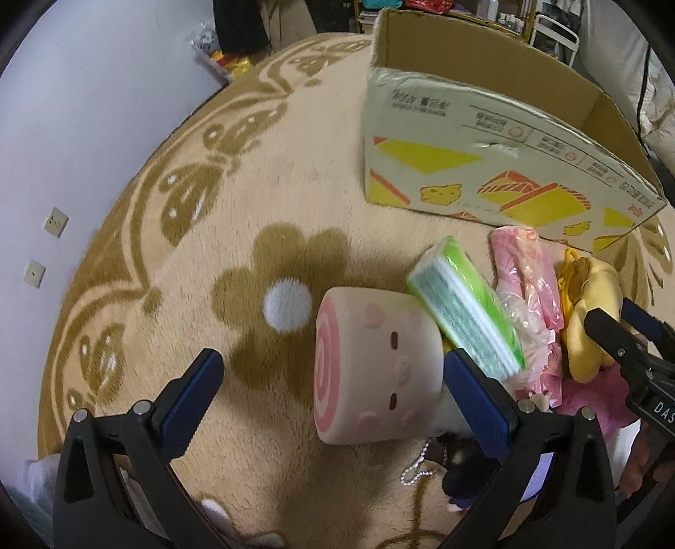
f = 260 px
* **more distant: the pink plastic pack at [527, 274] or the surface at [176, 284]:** surface at [176, 284]
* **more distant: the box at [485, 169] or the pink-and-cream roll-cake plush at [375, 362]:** box
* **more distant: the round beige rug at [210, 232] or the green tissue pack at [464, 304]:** round beige rug
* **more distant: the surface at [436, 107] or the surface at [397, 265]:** surface at [397, 265]
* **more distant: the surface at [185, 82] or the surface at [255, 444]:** surface at [185, 82]
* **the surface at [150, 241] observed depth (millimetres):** 211
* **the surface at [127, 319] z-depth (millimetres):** 184
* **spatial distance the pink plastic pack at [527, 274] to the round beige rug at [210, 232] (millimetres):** 238
